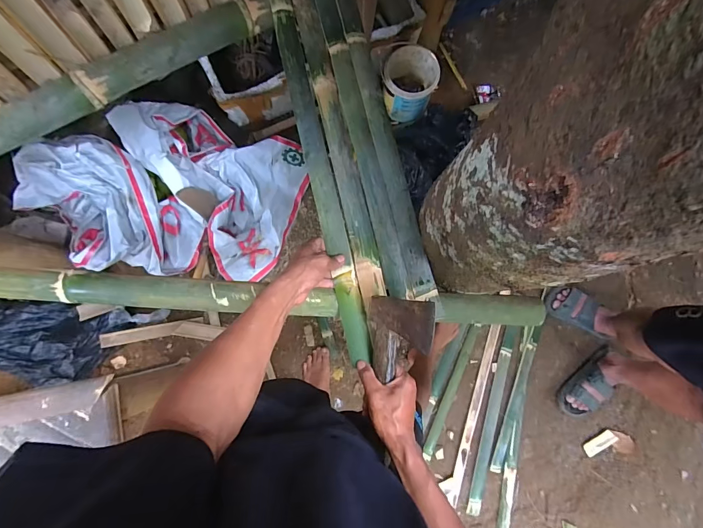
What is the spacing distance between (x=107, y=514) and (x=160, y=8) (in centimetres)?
77.3

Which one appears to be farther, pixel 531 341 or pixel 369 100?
pixel 531 341

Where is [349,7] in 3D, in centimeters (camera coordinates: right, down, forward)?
(-0.4, -49.0, 69.8)

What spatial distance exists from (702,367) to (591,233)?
76.2 cm

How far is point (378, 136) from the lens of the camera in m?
0.643

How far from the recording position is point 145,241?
1.128 m

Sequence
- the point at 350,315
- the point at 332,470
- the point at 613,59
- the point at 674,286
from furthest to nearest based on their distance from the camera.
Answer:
the point at 674,286
the point at 350,315
the point at 332,470
the point at 613,59

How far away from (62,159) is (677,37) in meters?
1.341

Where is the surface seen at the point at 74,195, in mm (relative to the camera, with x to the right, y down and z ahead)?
(-844, -208, 1116)

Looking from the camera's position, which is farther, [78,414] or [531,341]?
[531,341]

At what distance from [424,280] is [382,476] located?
0.289 metres

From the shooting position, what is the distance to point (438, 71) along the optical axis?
127.9 cm

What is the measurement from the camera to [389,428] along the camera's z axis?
19.05 inches

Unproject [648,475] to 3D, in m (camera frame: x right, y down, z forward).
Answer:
(0.970, 0.690, 1.193)

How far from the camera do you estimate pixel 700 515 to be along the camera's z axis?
116.7 cm

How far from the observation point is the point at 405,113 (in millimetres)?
1311

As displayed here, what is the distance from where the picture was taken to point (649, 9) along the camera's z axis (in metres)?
0.176

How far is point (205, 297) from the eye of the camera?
574mm

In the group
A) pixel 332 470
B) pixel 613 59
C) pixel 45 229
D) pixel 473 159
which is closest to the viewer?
pixel 613 59

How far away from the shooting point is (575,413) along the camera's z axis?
1.212 m

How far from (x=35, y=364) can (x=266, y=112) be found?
1.096 m

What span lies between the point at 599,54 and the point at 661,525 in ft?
5.176

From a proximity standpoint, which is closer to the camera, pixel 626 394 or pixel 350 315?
pixel 350 315
